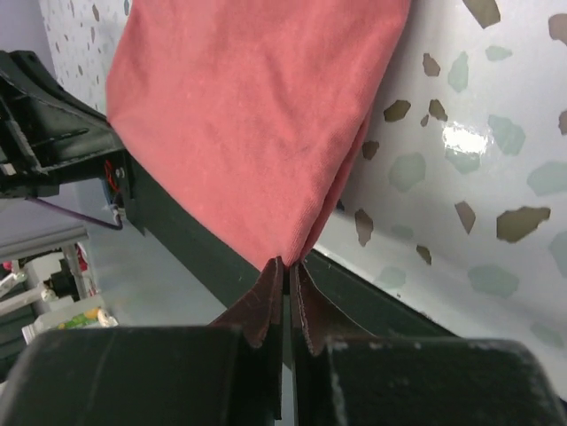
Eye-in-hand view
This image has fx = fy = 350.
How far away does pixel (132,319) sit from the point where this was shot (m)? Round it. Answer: The depth is 0.67 m.
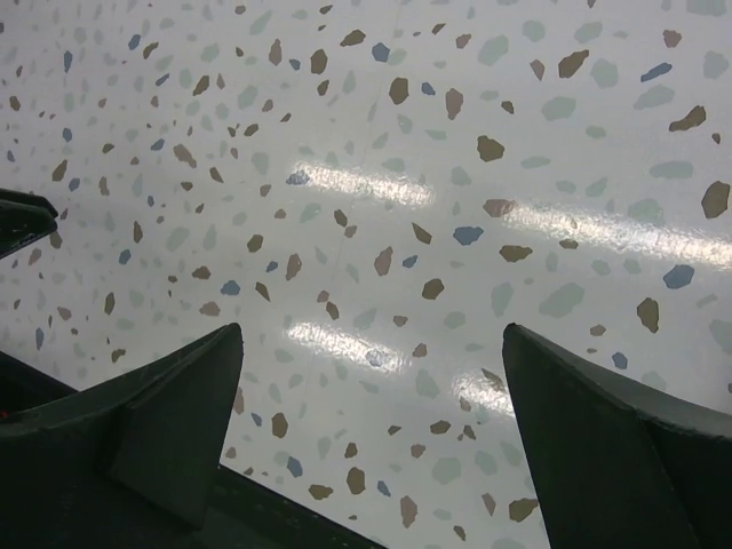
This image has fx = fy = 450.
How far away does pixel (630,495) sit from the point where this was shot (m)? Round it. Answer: The depth is 0.08 m.
